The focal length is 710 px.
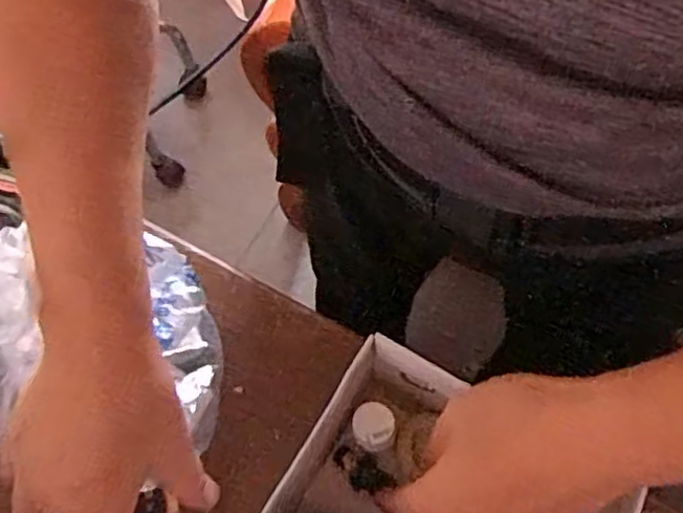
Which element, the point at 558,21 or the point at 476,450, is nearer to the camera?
the point at 558,21

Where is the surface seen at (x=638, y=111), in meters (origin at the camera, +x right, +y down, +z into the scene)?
(0.103, -0.050, 0.252)

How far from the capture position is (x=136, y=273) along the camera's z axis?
1.197ft

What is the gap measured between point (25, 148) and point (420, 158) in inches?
7.61

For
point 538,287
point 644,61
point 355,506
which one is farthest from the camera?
point 538,287

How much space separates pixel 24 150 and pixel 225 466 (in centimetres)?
24.4

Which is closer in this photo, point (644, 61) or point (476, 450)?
point (644, 61)

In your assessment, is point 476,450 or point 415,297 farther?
point 415,297

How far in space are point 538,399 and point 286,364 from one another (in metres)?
0.216

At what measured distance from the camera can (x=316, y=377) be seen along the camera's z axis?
19.48 inches

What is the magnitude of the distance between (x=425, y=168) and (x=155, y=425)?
19.9 cm

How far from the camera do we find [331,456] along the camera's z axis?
1.491 feet

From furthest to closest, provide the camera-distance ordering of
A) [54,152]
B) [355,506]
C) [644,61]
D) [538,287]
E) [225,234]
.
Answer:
[225,234], [538,287], [355,506], [54,152], [644,61]

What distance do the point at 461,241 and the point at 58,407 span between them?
1.872 feet

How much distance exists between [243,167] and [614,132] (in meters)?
1.120

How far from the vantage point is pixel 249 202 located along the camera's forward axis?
135.8 cm

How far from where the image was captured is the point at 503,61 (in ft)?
0.835

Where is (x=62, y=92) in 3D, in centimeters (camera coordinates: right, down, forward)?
(-13.3, -7.7, 32.7)

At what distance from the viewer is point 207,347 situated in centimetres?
48.6

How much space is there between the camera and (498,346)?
802mm

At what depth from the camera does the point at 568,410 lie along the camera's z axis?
0.317m

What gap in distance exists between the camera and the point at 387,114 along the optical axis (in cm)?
33.6

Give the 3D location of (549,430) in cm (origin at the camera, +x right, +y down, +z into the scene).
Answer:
(9.0, 7.6, 31.9)
